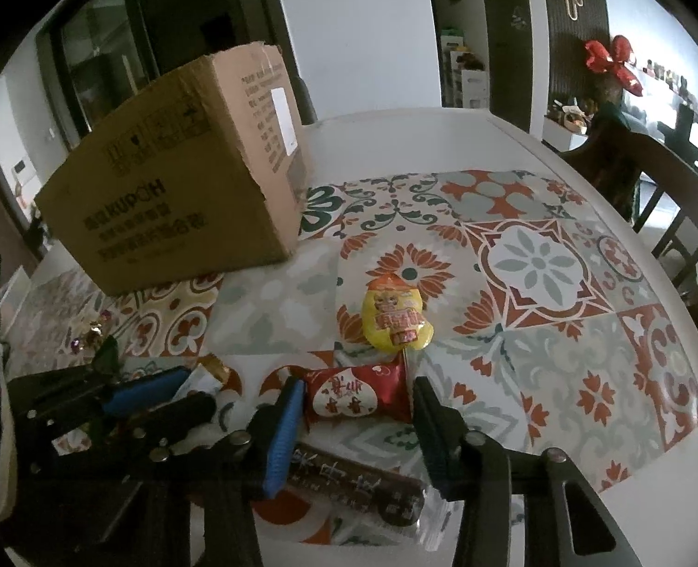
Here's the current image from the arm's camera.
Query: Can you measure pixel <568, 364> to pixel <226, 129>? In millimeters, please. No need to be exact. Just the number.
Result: 216
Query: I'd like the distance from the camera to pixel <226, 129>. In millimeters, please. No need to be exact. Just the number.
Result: 124
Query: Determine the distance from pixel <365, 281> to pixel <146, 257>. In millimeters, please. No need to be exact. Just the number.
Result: 177
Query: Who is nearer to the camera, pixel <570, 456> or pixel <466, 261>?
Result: pixel <570, 456>
